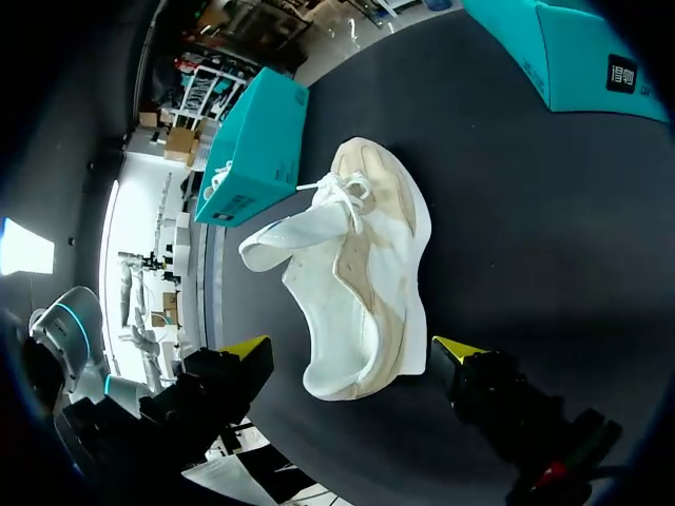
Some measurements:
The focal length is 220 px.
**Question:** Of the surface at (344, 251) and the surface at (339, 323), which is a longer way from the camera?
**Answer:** surface at (339, 323)

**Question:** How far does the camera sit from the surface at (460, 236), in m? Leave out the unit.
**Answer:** 0.203

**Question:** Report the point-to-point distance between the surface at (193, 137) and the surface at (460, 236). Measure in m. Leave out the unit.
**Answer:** 2.938

